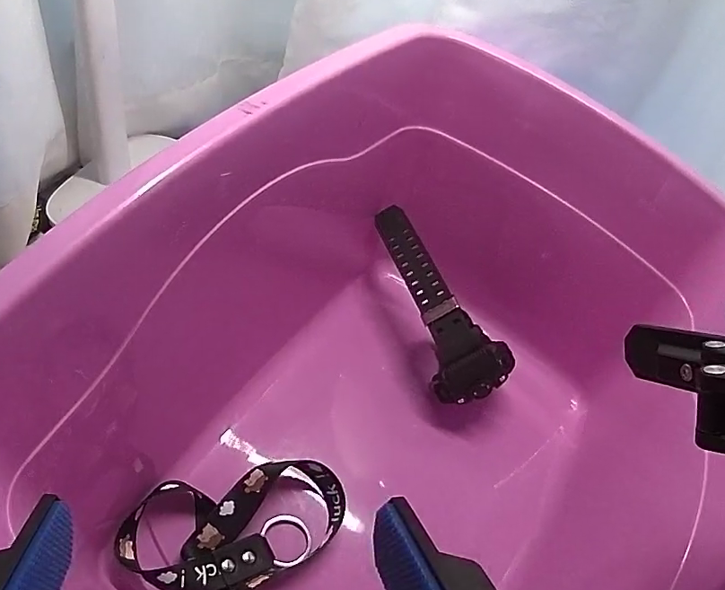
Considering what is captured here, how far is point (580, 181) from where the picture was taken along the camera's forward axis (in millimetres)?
305

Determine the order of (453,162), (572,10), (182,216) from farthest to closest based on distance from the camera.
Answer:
(453,162) → (572,10) → (182,216)

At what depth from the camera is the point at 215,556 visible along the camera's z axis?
0.820 feet

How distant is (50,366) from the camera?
0.505 feet

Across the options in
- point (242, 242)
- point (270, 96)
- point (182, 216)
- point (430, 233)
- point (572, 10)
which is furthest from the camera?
point (430, 233)

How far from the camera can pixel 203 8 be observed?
0.36 meters

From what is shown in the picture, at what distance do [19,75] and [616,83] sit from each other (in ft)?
1.15

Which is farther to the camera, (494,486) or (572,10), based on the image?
(494,486)

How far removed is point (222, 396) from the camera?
0.29 metres

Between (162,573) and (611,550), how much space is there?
0.22 meters

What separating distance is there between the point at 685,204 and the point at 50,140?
0.41 meters

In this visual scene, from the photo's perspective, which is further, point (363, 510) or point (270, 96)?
point (363, 510)

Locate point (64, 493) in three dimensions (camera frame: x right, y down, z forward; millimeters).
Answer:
(-117, 79, 185)

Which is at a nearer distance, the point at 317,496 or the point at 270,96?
the point at 270,96

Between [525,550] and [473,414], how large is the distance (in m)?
0.09

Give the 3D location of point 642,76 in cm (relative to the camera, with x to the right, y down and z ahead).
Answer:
(18.2, -13.6, 29.3)

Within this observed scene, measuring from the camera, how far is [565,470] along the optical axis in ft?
1.11

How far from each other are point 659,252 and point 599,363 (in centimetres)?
9.4

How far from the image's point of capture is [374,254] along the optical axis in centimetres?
38.9

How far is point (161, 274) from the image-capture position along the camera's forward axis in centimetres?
19.2

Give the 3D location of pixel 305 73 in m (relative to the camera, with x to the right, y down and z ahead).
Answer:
(-0.021, -0.099, 0.231)

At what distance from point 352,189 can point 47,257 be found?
19.5cm

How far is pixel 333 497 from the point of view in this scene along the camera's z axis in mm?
287
